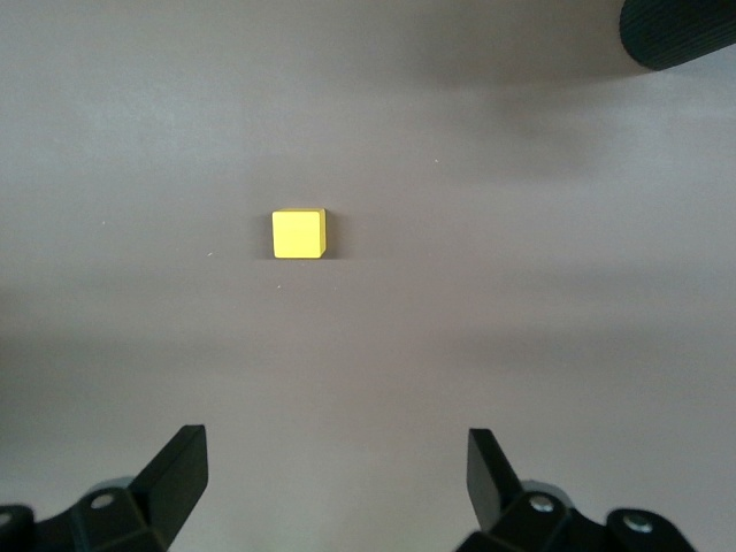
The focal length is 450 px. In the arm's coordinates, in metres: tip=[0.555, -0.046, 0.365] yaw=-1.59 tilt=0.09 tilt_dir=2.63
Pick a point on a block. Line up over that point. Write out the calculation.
Block: at (300, 234)
Where the gripper would land: (371, 268)
Error right in the image ≈ -0.073 m
Error up in the image ≈ 0.046 m
Image right, in the arm's axes = (cos(yaw), sin(yaw)) = (cos(-1.59), sin(-1.59)) = (-0.019, -1.000)
Image up, in the arm's axes = (-sin(yaw), cos(yaw)) = (1.000, -0.019)
Move = error right · image right + error up · image up = -0.073 · (-0.019, -1.000) + 0.046 · (1.000, -0.019) = (0.047, 0.072) m
Goal = tip + move = (0.555, -0.046) + (0.047, 0.072) = (0.602, 0.026) m
Length of the move = √(0.047² + 0.072²) = 0.086 m
Lined up to begin with (within 0.02 m)? 0.086 ≥ 0.02, so no
